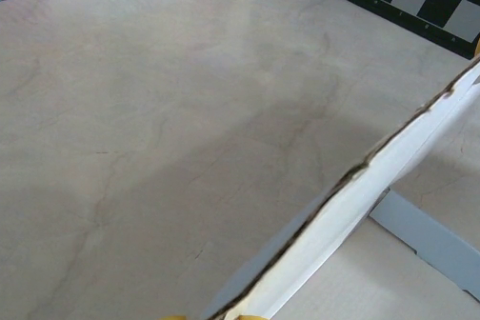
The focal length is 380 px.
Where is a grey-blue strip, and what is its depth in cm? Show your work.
Pixel: (435, 244)
Edge pixels: (444, 273), (468, 243)
Size in the image = √((468 - 444)² + (273 - 243)²) = 38 px
True size ≈ 2.8 cm
Distance from the camera = focal length × true size / size in the image = 380 × 2.8 / 38 = 28.0 cm
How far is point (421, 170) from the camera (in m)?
0.34
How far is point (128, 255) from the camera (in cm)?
24.3
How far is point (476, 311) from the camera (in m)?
0.26
